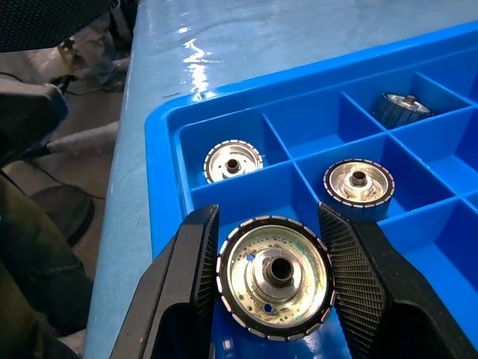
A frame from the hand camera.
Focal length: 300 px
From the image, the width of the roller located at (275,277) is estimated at 3.6 centimetres.
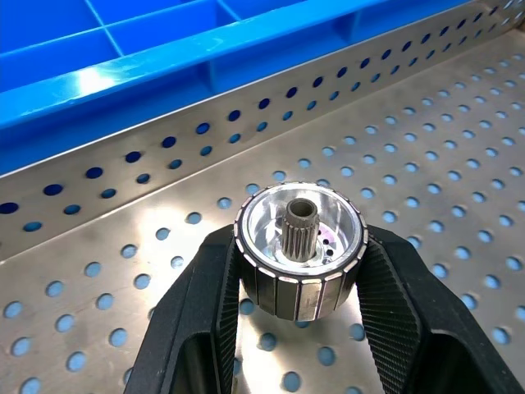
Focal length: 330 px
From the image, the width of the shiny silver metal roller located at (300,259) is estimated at 3.1 centimetres.
